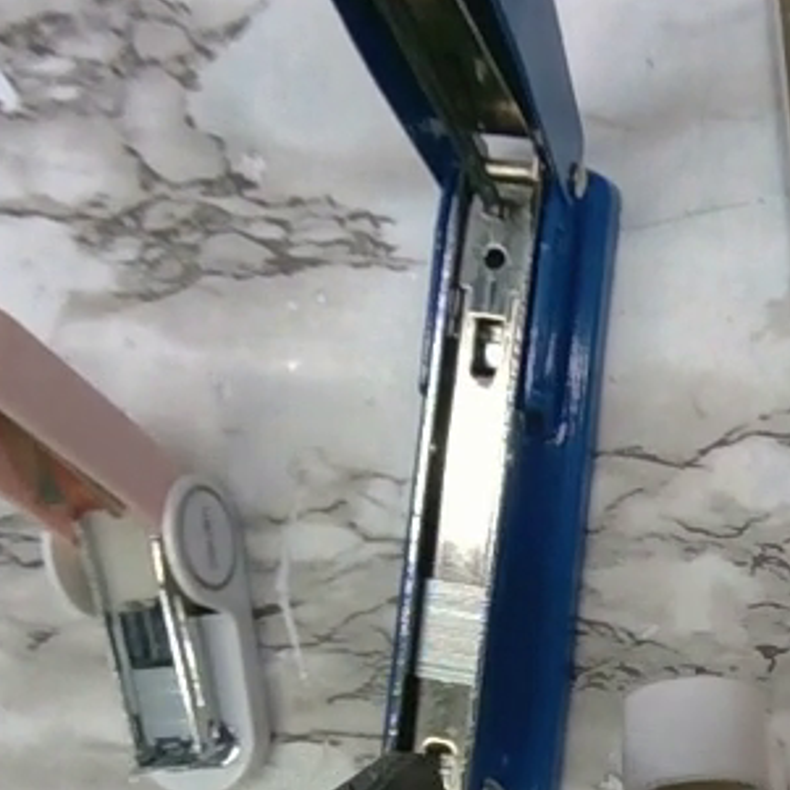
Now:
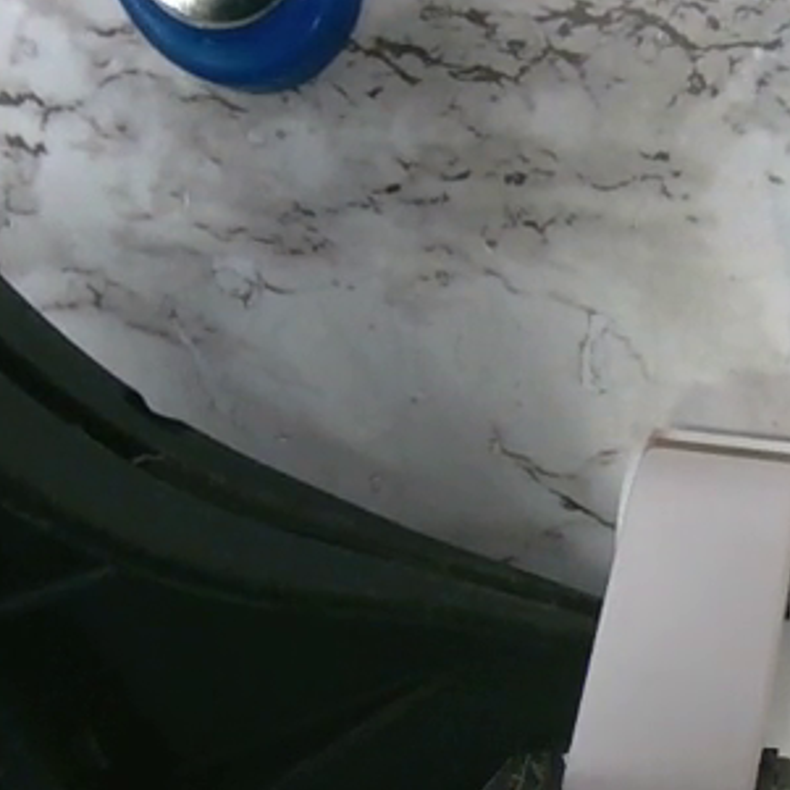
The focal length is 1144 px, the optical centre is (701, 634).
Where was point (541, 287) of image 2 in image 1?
out of view
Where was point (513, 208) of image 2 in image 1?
out of view
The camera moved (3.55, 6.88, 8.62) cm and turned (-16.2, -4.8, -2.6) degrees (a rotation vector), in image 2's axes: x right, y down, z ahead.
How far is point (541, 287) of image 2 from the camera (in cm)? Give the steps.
Match in image 1: out of view, so can't triangulate
Depth by eye ≈ 17.2 cm
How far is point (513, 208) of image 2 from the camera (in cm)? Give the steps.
Match in image 1: out of view, so can't triangulate
Depth by eye ≈ 16.8 cm
